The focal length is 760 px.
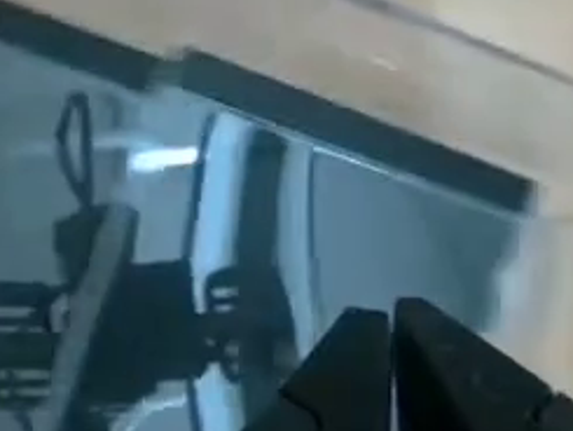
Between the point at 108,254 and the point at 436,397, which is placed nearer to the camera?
the point at 436,397

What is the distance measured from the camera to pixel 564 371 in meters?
0.270

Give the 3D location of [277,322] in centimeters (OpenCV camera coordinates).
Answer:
(-0.3, 3.4, 24.9)

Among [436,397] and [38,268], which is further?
[38,268]

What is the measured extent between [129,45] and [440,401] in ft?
0.640

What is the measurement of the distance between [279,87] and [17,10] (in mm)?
86

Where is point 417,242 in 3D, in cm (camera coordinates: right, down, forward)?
(4.5, 0.9, 26.1)

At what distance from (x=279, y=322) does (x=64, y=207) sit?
0.077m

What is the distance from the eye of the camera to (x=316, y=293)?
251 millimetres

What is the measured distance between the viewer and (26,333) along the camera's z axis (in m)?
0.235

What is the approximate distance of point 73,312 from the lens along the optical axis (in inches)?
9.36

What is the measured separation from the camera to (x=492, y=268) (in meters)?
0.266

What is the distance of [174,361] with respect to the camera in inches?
9.56

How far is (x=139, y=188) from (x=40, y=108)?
39 mm

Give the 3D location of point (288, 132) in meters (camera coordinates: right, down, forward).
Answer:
(0.001, -0.028, 0.255)

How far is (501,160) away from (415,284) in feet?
0.182

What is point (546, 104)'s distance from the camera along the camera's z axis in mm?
274

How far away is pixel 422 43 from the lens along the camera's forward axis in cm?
26.6

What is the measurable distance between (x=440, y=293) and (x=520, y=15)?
10.6cm

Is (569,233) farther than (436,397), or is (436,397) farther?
(569,233)

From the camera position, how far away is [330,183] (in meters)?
0.257
